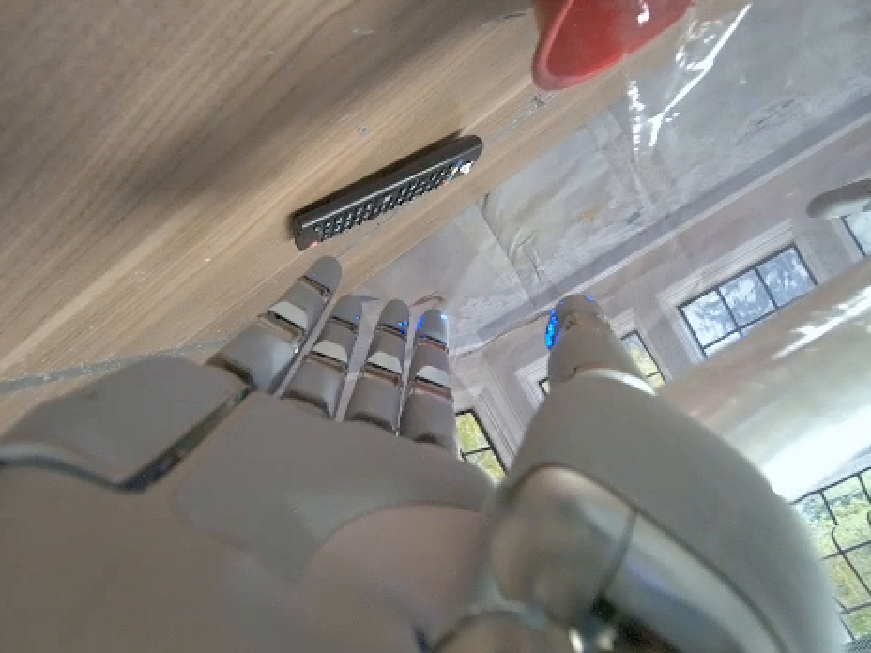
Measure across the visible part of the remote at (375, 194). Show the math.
Physical size ~ 16.5 cm
Endpoints: (293, 235), (481, 143)
Apparent size = sqrt((481 - 293)**2 + (235 - 143)**2) = 209 px
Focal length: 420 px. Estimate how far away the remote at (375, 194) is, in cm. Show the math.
Depth = focal length * physical size / apparent size = 420 * 16.5 / 209 = 33.2 cm
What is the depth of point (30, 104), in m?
0.119
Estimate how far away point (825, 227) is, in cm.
58.6
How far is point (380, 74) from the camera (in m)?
0.207
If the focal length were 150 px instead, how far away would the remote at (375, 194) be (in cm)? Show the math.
Depth = focal length * physical size / apparent size = 150 * 16.5 / 209 = 11.8 cm
